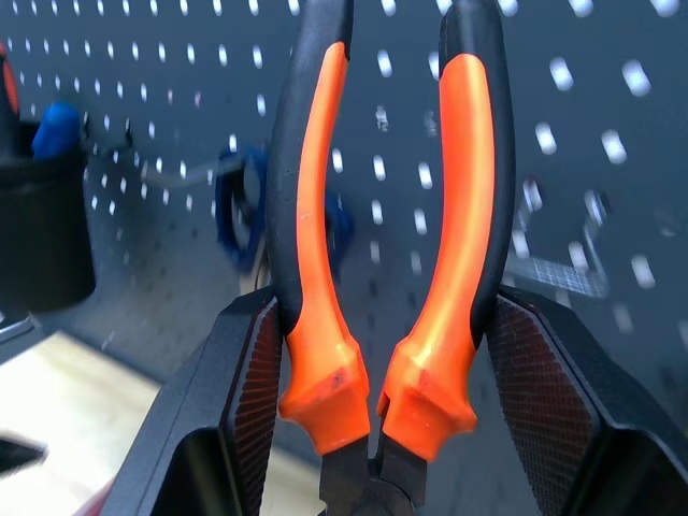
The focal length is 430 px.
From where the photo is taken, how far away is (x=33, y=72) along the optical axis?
0.926 feet

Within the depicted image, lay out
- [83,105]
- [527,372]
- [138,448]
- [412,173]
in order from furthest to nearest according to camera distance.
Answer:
[83,105], [412,173], [527,372], [138,448]

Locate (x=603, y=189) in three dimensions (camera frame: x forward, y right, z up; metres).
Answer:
(0.146, 0.092, 0.024)

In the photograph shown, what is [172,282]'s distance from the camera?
30.8cm

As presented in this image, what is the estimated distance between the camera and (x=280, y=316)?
0.09 metres

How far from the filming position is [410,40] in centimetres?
15.9

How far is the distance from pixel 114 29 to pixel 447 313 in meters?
0.25

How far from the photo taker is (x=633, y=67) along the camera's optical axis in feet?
0.43

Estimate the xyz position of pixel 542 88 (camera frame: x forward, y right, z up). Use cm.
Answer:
(14.5, 7.0, 5.8)

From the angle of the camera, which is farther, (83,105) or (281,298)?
(83,105)

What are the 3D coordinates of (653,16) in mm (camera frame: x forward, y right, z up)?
(124, 93, 71)

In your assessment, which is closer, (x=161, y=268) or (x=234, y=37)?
(x=234, y=37)

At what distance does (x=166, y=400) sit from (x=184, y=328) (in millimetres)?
286

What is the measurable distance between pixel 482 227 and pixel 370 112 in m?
0.11

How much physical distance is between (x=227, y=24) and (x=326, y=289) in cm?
16.4

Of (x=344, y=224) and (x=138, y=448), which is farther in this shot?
(x=344, y=224)

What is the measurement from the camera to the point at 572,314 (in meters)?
0.08

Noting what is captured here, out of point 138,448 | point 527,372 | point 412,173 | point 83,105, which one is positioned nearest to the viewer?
point 138,448

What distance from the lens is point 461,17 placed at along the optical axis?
89 millimetres

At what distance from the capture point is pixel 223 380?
66mm

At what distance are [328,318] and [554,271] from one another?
0.378 feet

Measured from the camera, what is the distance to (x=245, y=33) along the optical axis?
0.19 metres

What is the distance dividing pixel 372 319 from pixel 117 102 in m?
0.20
